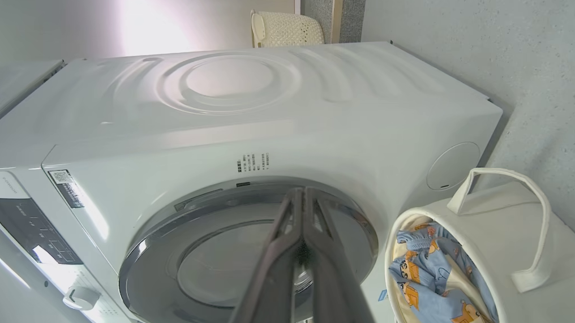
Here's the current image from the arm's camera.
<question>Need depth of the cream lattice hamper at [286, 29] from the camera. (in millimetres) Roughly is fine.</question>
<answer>~964 mm</answer>
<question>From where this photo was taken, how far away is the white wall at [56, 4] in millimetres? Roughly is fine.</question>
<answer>~1005 mm</answer>
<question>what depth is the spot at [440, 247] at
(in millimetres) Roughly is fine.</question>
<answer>~420 mm</answer>
